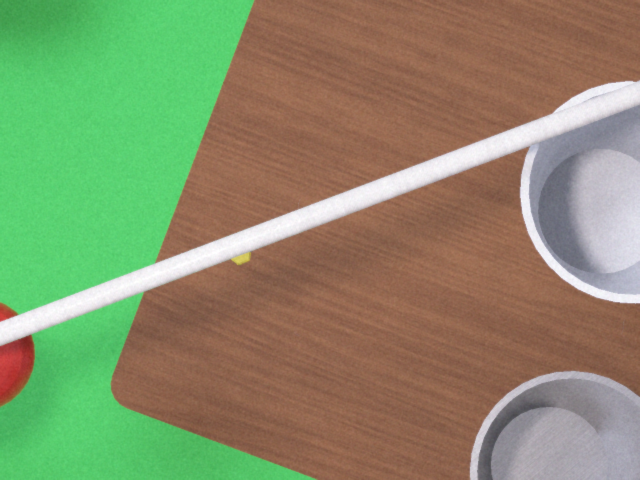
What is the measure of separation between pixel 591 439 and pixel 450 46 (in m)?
0.191

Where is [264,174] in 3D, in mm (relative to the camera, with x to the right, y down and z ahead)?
(-25, -30, 904)

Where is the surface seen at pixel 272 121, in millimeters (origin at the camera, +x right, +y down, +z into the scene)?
(-22, -54, 905)

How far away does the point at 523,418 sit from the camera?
89.1 centimetres

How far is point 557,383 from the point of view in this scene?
2.693ft

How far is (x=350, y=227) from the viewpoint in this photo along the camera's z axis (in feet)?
2.958

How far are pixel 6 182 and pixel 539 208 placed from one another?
259 mm

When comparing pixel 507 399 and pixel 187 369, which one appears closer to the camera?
pixel 507 399

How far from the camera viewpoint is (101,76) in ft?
2.978

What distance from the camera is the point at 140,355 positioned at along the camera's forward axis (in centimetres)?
89.8

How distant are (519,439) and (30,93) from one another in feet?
0.898

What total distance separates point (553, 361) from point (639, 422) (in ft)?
0.267

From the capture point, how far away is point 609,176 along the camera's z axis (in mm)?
790

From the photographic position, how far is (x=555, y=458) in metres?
0.890

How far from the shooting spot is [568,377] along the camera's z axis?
809mm

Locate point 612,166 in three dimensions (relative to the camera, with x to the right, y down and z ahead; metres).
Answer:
(0.117, -0.029, 0.791)

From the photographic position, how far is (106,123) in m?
0.906

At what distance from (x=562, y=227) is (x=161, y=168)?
0.207 m

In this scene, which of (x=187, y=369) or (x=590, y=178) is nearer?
(x=590, y=178)

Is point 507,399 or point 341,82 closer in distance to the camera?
point 507,399

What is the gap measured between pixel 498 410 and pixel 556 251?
0.235 feet
